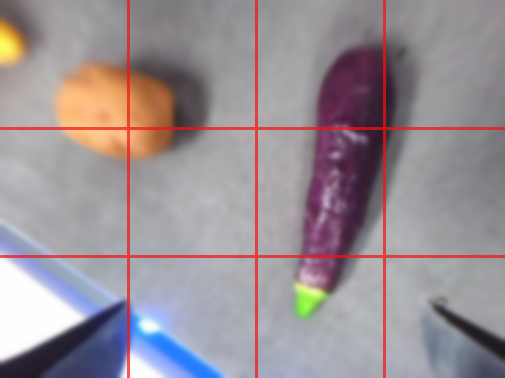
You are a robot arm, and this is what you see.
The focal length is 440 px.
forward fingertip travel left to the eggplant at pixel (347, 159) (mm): 126
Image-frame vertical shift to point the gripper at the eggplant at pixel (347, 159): up
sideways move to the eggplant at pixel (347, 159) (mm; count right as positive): +38
